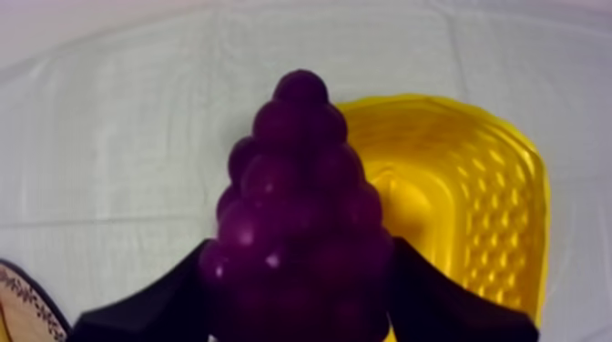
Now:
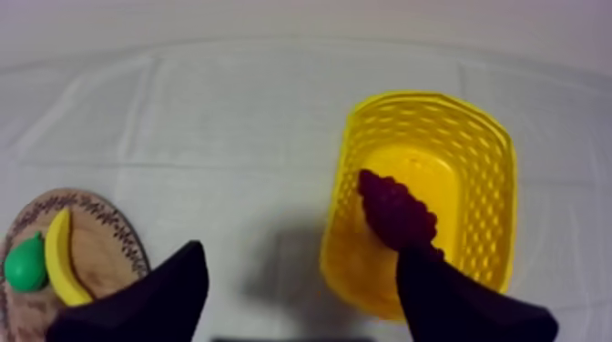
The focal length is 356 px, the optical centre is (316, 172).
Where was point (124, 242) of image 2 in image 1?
[48, 323]
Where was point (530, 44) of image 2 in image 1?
out of view
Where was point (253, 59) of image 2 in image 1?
[149, 53]
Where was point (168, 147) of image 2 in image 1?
[66, 198]
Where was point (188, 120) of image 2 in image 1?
[81, 157]
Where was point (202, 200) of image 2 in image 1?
[116, 266]
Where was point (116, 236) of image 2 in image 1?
[39, 316]
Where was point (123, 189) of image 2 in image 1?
[34, 257]
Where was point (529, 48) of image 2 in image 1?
out of view
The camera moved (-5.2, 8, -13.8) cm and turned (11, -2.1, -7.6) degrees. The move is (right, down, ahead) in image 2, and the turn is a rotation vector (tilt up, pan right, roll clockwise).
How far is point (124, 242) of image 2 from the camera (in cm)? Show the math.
In image 1: (48, 323)
Lens distortion: too large to triangulate
Estimated depth: about 37.7 cm
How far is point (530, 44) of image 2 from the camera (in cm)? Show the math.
In image 1: out of view, so can't triangulate
Estimated depth: about 44.5 cm
